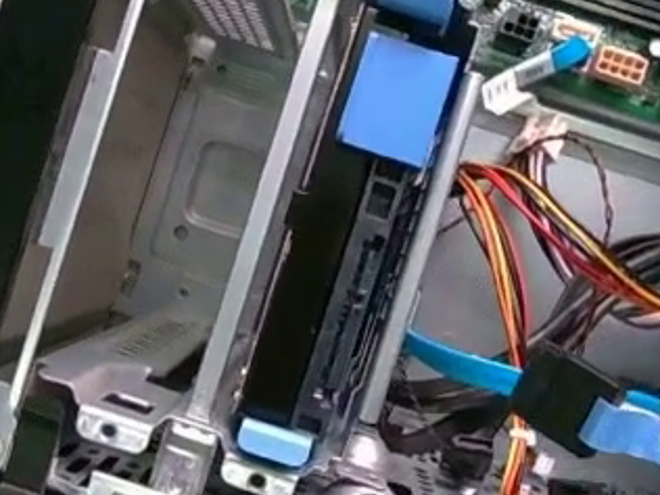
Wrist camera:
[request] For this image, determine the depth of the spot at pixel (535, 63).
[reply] Approximately 27.6cm
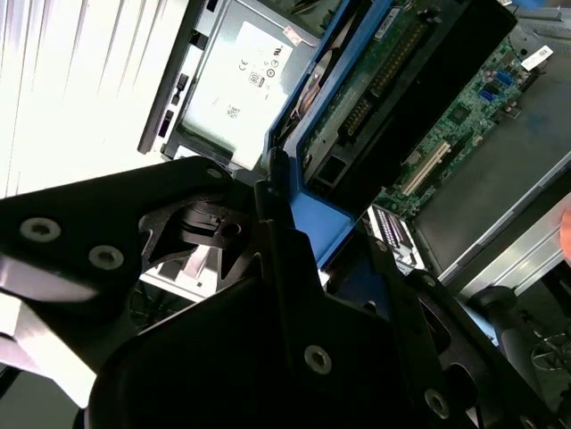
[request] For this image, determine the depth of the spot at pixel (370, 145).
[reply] Approximately 12.5cm
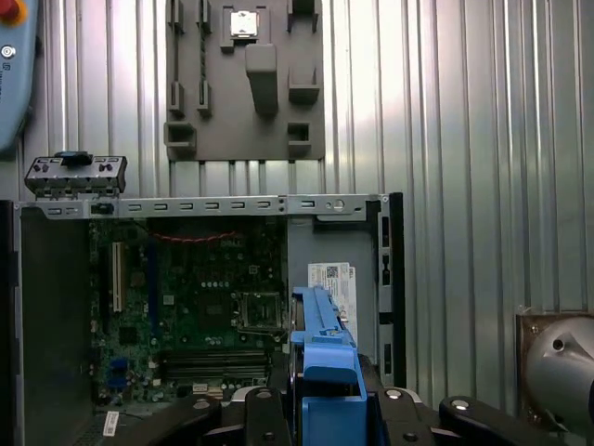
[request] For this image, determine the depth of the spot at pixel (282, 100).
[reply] Approximately 48.4cm
